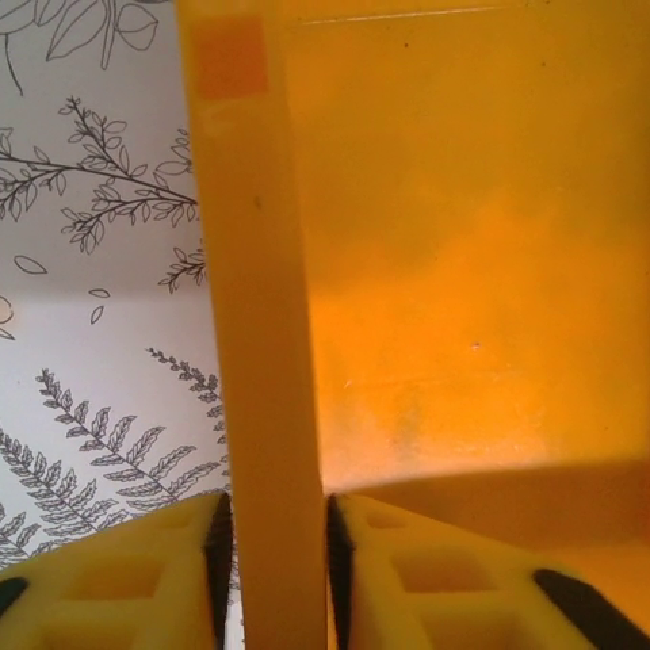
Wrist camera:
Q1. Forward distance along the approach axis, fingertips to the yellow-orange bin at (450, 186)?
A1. 58 millimetres

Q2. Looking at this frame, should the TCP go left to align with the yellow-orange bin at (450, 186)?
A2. no

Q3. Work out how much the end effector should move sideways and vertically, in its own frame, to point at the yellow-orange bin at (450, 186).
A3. 41 millimetres right, 47 millimetres up

